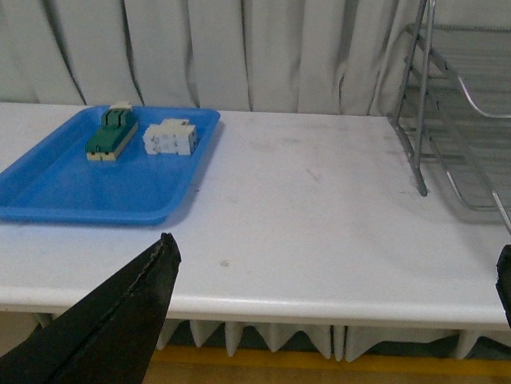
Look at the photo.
* **the white blocky component near (174,137) distance to camera:** 651 millimetres
* **the white blocky component near (174,137) aperture needed:** 85 millimetres
* **the blue tray near (51,184) camera distance:** 576 millimetres
